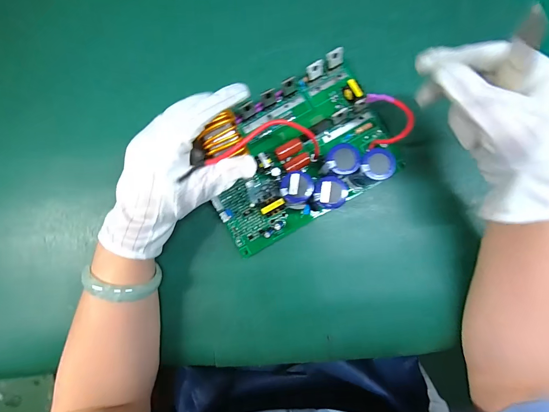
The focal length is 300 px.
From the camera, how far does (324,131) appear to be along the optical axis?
323 mm

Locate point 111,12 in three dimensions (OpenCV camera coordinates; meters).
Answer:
(-0.230, -0.272, 0.415)

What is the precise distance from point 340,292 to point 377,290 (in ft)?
0.13

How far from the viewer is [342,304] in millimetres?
322

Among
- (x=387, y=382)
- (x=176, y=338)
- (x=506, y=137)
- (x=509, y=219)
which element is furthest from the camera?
(x=387, y=382)

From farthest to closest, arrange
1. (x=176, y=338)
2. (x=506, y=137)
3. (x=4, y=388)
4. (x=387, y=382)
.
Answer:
(x=4, y=388), (x=387, y=382), (x=176, y=338), (x=506, y=137)

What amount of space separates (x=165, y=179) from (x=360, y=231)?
0.682 ft

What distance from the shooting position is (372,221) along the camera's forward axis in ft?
1.08

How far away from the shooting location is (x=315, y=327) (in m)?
0.31

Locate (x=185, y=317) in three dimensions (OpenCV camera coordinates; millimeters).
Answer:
(-96, 120, 316)

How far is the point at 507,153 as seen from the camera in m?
0.22

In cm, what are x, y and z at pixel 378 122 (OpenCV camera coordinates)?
(10.8, -8.8, 32.2)

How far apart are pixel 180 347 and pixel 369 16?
41.8 centimetres

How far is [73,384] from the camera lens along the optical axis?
257mm

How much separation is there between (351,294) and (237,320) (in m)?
0.12

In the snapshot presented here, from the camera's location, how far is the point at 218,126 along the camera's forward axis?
265 mm

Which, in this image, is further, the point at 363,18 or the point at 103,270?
the point at 363,18

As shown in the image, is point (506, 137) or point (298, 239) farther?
point (298, 239)

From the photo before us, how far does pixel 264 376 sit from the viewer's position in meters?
0.38

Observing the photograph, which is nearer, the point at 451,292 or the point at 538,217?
the point at 538,217

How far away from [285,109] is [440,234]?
213 mm

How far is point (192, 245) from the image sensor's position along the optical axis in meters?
0.32
